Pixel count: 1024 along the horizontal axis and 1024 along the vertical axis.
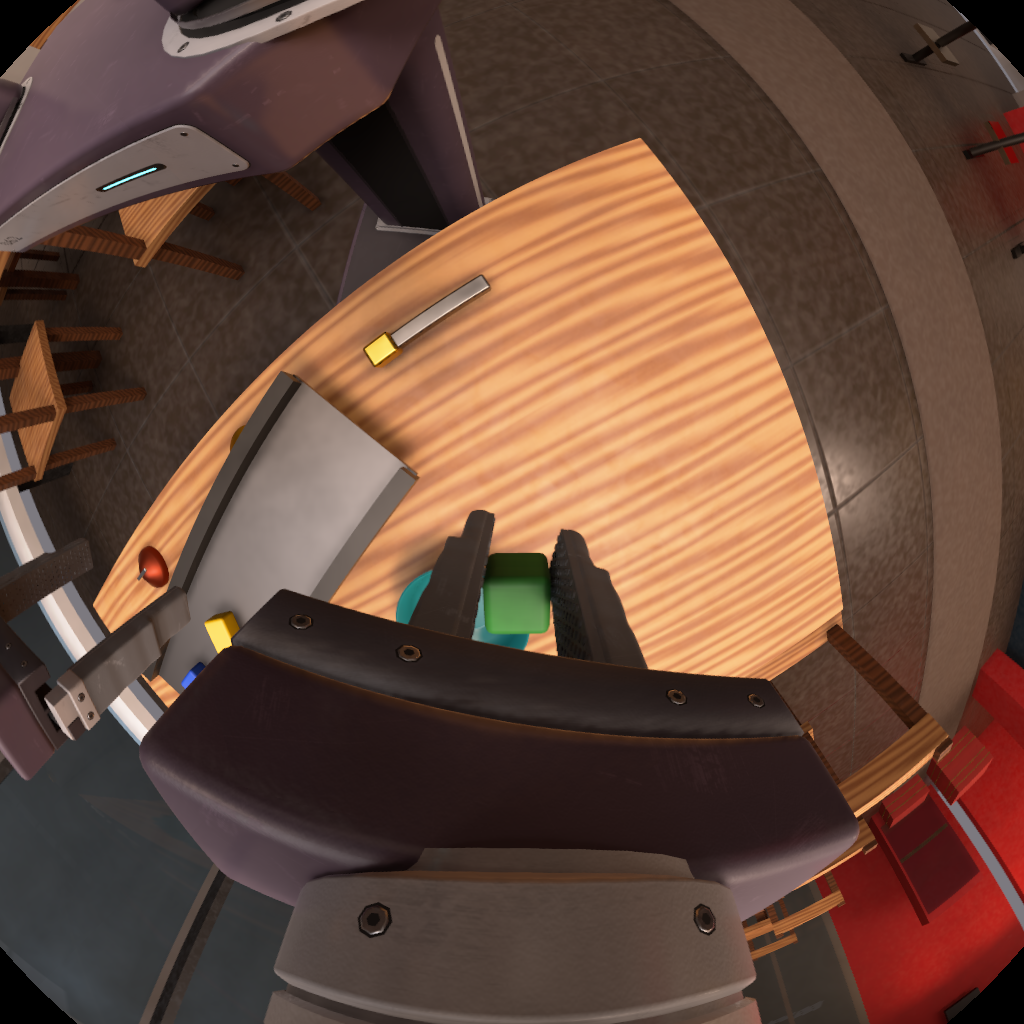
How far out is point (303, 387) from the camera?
339mm

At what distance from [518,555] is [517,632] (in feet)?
0.114

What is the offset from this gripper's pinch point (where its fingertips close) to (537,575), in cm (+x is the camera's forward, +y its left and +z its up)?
(-2.4, -0.6, -1.1)

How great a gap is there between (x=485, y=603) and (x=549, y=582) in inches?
1.09

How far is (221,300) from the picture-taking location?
3.438ft

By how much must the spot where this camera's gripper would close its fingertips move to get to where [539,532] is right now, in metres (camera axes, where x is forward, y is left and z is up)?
(0.256, -0.025, -0.008)

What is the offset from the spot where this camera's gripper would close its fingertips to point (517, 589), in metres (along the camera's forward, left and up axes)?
(-0.026, 0.002, -0.016)

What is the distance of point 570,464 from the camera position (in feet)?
1.370

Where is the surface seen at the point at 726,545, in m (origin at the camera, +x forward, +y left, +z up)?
(0.441, -0.259, -0.040)

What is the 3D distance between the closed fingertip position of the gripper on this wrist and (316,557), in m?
0.272

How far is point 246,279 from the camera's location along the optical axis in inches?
40.52

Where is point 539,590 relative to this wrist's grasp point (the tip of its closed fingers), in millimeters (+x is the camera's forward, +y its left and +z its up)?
(-26, -6, -16)

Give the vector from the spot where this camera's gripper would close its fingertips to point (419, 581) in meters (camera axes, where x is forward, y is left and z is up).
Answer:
(0.236, 0.104, -0.060)

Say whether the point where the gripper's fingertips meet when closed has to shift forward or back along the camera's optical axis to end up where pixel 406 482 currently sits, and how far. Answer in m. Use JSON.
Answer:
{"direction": "forward", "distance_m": 0.160}

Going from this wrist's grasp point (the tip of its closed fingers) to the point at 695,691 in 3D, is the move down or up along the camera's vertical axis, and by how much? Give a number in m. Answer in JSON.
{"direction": "down", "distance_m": 0.021}

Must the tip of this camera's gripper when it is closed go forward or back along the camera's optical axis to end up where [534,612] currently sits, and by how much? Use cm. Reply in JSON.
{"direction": "back", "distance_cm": 2.3}

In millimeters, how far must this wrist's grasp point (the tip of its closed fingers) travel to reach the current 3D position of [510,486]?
245

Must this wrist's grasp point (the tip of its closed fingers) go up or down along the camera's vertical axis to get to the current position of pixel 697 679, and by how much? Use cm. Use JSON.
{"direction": "down", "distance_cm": 2.0}

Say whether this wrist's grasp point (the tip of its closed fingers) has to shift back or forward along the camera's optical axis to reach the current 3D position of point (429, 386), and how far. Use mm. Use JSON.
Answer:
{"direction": "forward", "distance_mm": 212}

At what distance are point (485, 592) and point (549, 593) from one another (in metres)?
0.026
